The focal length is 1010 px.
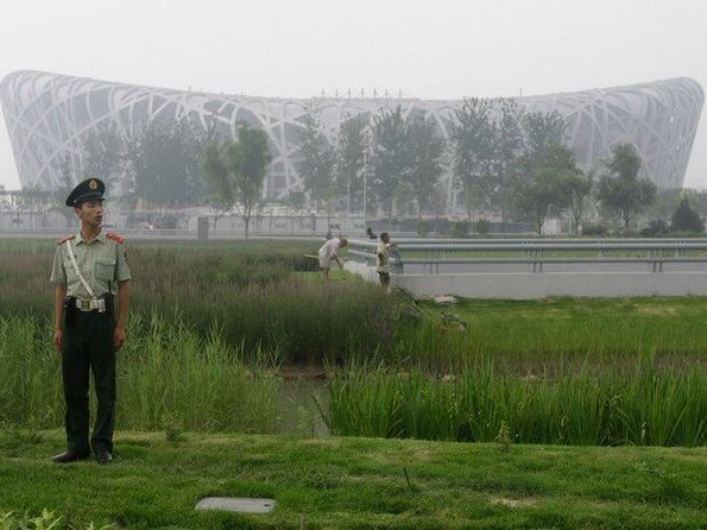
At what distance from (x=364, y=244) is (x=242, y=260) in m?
4.60

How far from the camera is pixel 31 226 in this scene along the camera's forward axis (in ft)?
216

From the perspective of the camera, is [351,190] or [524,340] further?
[351,190]

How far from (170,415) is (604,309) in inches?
410

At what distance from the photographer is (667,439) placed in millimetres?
6548

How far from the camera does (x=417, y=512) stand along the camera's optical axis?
4523 mm

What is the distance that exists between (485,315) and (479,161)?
48048 millimetres

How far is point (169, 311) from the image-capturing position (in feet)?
41.3

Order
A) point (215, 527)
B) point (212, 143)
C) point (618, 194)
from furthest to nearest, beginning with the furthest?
point (212, 143), point (618, 194), point (215, 527)

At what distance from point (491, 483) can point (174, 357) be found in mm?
3999

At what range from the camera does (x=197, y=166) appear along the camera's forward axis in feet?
212

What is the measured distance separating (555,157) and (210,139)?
21.9 meters

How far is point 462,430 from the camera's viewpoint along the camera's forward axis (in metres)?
6.85

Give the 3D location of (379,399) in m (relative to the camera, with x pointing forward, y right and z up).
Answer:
(6.83, 0.18, -0.91)

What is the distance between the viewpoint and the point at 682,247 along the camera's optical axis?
55.6 ft

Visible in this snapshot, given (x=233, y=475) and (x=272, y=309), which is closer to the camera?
(x=233, y=475)

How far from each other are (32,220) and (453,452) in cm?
6729

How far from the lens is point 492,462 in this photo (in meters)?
5.40

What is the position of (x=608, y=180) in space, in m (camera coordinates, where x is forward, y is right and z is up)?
(44.74, 11.26, 3.75)

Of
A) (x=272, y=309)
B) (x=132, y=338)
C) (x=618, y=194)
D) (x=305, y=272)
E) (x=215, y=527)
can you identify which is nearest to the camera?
(x=215, y=527)

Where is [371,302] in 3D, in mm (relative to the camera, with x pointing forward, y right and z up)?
(13261, 233, -490)

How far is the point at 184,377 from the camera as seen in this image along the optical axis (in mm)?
7780

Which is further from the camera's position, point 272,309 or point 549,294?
point 549,294
